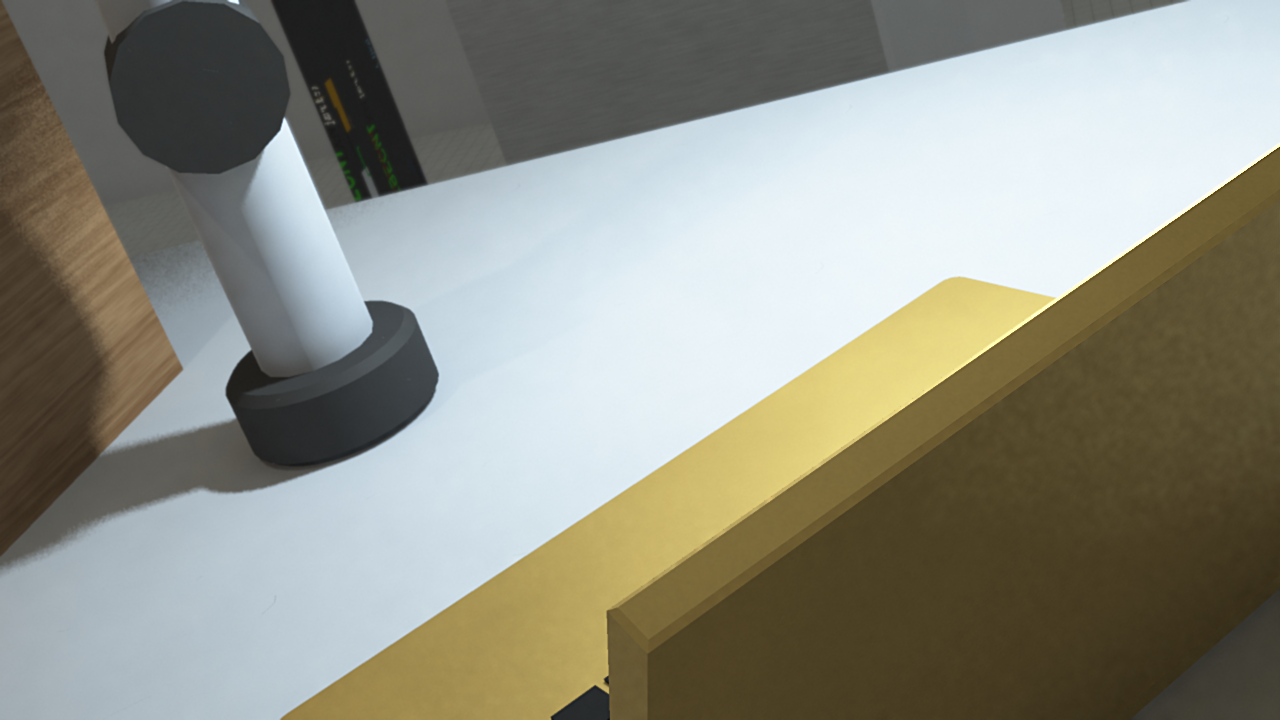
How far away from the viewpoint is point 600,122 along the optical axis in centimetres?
205.2

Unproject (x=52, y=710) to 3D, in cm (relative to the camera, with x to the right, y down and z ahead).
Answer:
(-20.4, 12.2, 58.0)

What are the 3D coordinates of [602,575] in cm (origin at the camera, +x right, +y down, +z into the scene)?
(-1.2, 6.8, 52.3)

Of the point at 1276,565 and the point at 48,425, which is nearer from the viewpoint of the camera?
the point at 1276,565

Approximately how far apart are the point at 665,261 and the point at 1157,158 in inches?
8.57

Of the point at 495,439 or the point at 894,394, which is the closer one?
the point at 894,394

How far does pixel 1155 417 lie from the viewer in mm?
281

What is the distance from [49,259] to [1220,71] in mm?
536

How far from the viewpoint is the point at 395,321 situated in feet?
2.31

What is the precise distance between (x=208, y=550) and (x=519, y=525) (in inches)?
5.48

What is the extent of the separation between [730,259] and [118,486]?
0.29 m

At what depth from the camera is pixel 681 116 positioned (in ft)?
6.66

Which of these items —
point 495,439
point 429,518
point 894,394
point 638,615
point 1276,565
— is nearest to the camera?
point 638,615

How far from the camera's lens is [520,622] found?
514 millimetres

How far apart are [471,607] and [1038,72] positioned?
44.4 centimetres

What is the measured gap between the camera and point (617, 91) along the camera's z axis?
2.03 meters

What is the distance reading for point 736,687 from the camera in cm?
23.0

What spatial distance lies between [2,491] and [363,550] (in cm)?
19.8

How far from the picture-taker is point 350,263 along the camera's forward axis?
2.933ft

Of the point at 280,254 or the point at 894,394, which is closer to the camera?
the point at 894,394

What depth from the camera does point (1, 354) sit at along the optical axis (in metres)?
0.72

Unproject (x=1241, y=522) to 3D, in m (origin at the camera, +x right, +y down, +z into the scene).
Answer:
(0.133, 0.036, 0.368)

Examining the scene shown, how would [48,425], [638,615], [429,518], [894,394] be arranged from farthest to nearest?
[48,425] → [429,518] → [894,394] → [638,615]
